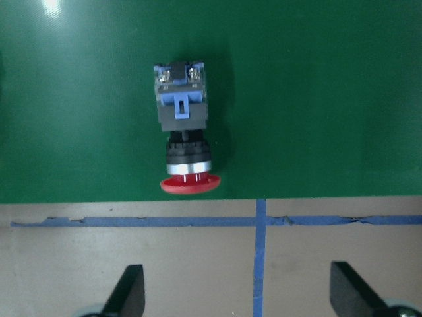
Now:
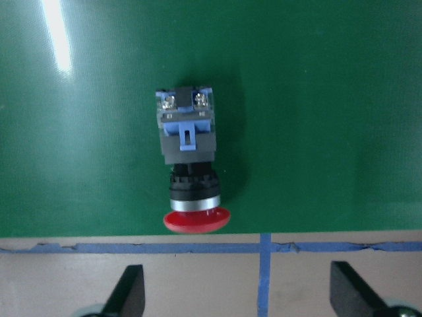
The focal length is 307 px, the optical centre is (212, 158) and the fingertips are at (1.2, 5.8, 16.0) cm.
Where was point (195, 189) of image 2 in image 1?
[188, 154]
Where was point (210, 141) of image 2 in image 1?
[202, 110]
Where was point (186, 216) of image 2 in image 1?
[181, 178]
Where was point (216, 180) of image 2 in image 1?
[207, 147]
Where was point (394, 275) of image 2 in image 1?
[381, 248]
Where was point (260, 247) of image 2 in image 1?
[256, 220]
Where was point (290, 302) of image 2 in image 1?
[284, 273]
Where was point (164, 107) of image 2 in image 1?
[161, 80]
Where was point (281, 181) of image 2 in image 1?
[272, 150]
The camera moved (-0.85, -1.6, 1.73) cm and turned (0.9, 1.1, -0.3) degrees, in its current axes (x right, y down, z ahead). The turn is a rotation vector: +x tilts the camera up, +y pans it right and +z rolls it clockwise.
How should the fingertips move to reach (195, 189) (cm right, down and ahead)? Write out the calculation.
Match in image 1: (188, 154)
Lens distortion: small
Corrected for the turn = (188, 154) rotated by (-0.9, -1.1, 0.3) degrees = (182, 159)
Disparity in y = 159 - 189 = -30 px
Pixels from centre = 159 - 158 = 1 px
Depth = (focal length · move down - pixels from centre · move ahead) / disparity = (307 · (-1.6) - 1 · 1.73) / (-30) = (-491.2 - 1.73) / (-30) = -492.93 / (-30) = 16.4 cm
Right of the camera = (x - centre x) · depth / focal length = (195 - 212) · 16.4 / 307 = -0.9 cm
Down from the camera = (y - centre y) · depth / focal length = (189 - 158) · 16.4 / 307 = 1.7 cm
Offset = (right, down, depth) - fingertips = (-0.9, 1.7, 16.4) - (1.2, 5.8, 16.0) = (-2.1, -4.1, 0.4) cm
Is that point where the fingertips would close? no
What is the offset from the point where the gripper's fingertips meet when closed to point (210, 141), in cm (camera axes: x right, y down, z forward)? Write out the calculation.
Match in image 1: (202, 110)
Lens distortion: small
Corrected for the turn = (202, 110) rotated by (-0.9, -1.1, 0.3) degrees = (196, 115)
Disparity in y = 115 - 141 = -26 px
Pixels from centre = 115 - 158 = -43 px
Depth = (focal length · move down - pixels from centre · move ahead) / disparity = (307 · (-1.6) - (-43) · 1.73) / (-26) = (-491.2 - (-74.39)) / (-26) = -416.81 / (-26) = 16.0 cm
Right of the camera = (x - centre x) · depth / focal length = (210 - 212) · 16.0 / 307 = -0.1 cm
Down from the camera = (y - centre y) · depth / focal length = (141 - 158) · 16.0 / 307 = -0.9 cm
Offset = (right, down, depth) - fingertips = (-0.1, -0.9, 16.0) - (1.2, 5.8, 16.0) = (-1.3, -6.7, 0.0) cm
Is that point where the fingertips would close? no
